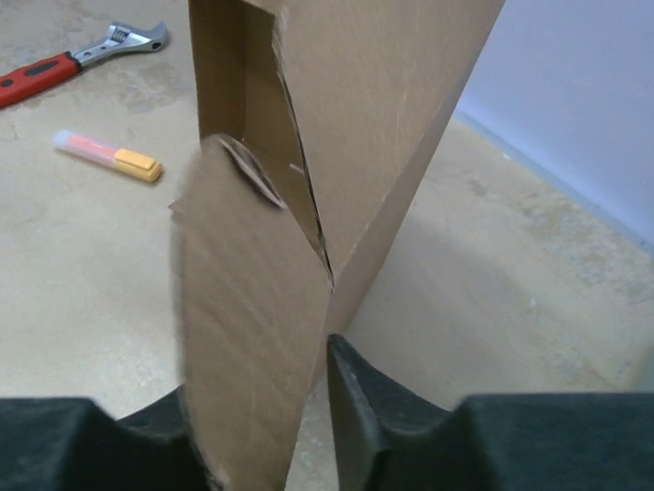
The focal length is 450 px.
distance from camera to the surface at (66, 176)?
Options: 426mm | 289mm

426mm

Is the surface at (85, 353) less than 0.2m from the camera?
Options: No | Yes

No

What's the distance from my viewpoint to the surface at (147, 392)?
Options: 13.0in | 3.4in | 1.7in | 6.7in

13.0in

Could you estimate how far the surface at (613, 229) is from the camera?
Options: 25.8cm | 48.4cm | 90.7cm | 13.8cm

48.4cm

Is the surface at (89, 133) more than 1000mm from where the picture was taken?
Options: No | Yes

No

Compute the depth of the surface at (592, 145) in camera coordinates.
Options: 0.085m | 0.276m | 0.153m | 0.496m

0.496m

